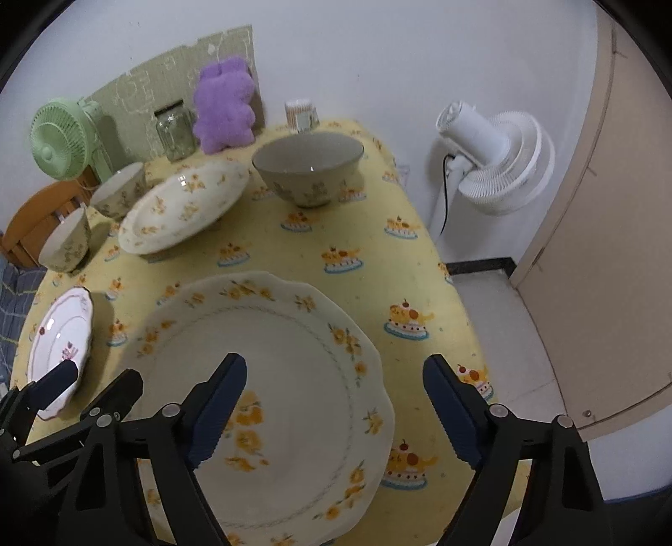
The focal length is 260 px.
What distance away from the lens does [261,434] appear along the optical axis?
15.1cm

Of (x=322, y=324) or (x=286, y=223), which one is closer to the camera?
(x=322, y=324)

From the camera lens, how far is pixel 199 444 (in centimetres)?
6.2

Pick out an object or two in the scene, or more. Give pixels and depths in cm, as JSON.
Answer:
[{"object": "deep flowered plate", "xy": [185, 206], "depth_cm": 32.4}, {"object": "white floor fan", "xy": [496, 160], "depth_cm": 42.8}]

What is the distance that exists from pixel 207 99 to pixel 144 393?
0.513 metres

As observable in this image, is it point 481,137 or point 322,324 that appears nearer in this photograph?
point 322,324

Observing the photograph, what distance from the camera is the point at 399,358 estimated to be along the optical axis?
0.615 feet

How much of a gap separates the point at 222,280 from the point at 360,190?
0.702ft

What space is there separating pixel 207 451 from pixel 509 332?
119.3 centimetres

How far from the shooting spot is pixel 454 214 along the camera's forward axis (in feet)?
2.775

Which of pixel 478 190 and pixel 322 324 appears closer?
pixel 322 324

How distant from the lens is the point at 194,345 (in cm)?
18.4

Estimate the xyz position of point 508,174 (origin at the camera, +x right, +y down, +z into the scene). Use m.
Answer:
(0.353, -0.229, 0.399)

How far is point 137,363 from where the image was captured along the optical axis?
0.161m

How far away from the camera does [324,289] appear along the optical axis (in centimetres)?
22.8

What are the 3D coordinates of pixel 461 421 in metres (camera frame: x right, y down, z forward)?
(0.043, 0.045, 0.072)

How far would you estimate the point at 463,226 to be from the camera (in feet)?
2.927

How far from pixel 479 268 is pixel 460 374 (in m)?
1.124
